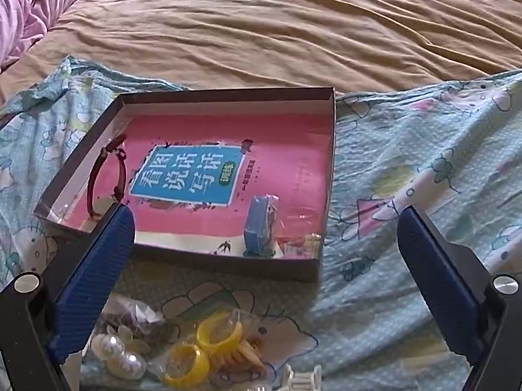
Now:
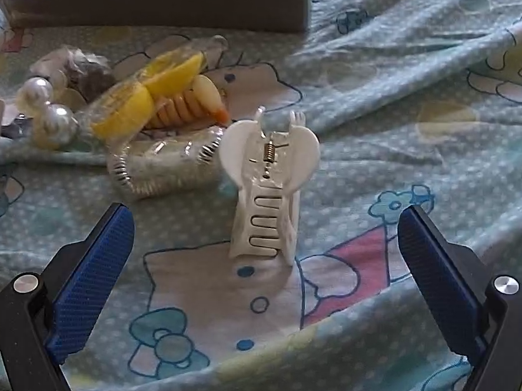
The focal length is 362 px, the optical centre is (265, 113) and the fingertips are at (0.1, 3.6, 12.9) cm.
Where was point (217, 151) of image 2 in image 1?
out of view
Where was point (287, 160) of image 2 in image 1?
out of view
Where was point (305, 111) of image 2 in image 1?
[321, 358]
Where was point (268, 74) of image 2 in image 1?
[291, 327]
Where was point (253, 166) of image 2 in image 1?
out of view
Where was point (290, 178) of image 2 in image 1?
out of view
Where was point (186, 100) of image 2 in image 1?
[232, 354]
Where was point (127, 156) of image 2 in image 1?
out of view
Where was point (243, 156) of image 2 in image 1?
out of view
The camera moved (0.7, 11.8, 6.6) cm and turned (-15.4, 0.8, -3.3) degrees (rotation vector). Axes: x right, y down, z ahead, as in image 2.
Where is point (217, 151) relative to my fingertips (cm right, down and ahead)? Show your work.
Same point in image 1: out of view, so can't triangulate
Depth ≈ 14.4 cm
Right of the camera = (x - centre x) × depth / focal length = (217 - 265) × 14.4 / 362 = -1.9 cm
Down from the camera = (y - centre y) × depth / focal length = (151 - 113) × 14.4 / 362 = 1.5 cm
Offset = (right, down, depth) - fingertips = (-1.9, 1.5, 14.4) - (0.1, 3.6, 12.9) = (-2.0, -2.1, 1.5) cm
Between the fingers? no
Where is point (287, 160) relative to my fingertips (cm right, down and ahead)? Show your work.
Same point in image 1: out of view, so can't triangulate
Depth ≈ 14.0 cm
Right of the camera = (x - centre x) × depth / focal length = (287 - 265) × 14.0 / 362 = 0.9 cm
Down from the camera = (y - centre y) × depth / focal length = (160 - 113) × 14.0 / 362 = 1.8 cm
Offset = (right, down, depth) - fingertips = (0.9, 1.8, 14.0) - (0.1, 3.6, 12.9) = (0.8, -1.8, 1.1) cm
Between the fingers? maybe
